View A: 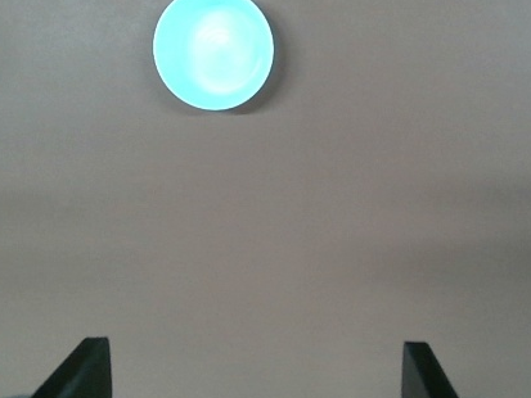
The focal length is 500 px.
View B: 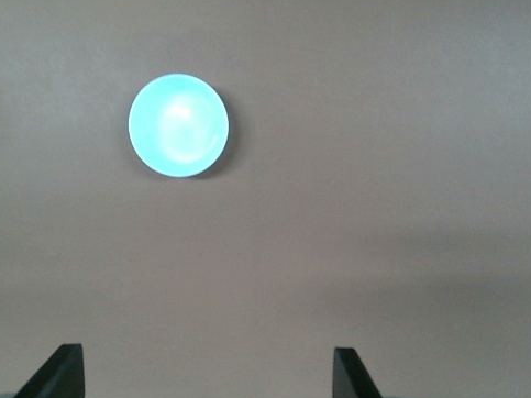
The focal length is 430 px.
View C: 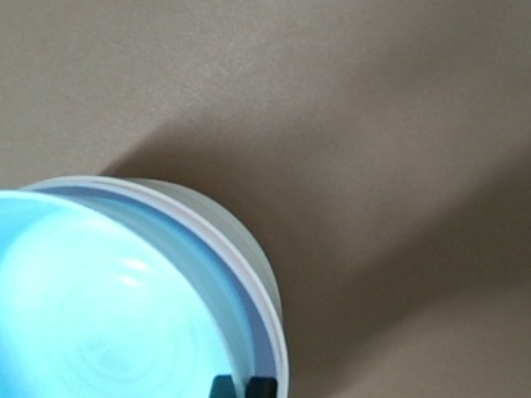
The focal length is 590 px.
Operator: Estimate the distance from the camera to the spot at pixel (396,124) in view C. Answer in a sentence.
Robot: The camera's distance to the spot at pixel (396,124) in view C comes out to 19.1 cm.
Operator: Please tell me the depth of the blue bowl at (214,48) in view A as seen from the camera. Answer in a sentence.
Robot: The distance from the camera to the blue bowl at (214,48) in view A is 51.8 cm.
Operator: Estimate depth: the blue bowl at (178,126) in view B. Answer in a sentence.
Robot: Relative to the camera, the blue bowl at (178,126) in view B sits at a depth of 53.3 cm.
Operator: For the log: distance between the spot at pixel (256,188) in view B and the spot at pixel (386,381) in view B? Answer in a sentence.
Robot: distance from the spot at pixel (256,188) in view B to the spot at pixel (386,381) in view B is roughly 31.7 cm
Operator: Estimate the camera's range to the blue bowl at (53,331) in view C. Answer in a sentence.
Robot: Measured from the camera, the blue bowl at (53,331) in view C is 20.4 cm away.
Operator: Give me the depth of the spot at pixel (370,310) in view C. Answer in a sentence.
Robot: In camera coordinates, the spot at pixel (370,310) in view C has a depth of 20.7 cm.
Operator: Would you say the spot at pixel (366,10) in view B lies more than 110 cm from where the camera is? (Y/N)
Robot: N
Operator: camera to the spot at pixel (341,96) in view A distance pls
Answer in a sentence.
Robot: Looking through the camera, the spot at pixel (341,96) in view A is about 52.2 cm away.
